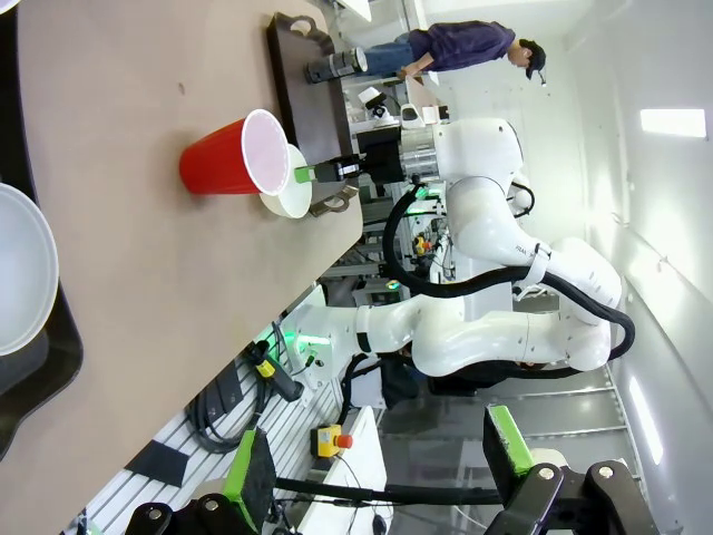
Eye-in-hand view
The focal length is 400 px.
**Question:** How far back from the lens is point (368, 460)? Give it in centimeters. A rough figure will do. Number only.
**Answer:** 113

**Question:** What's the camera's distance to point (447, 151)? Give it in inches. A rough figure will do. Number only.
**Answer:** 21

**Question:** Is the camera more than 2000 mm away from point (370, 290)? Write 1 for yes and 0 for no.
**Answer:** 1

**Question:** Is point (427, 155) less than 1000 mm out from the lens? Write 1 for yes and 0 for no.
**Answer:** 1

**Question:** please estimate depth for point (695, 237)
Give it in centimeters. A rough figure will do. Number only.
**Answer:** 216

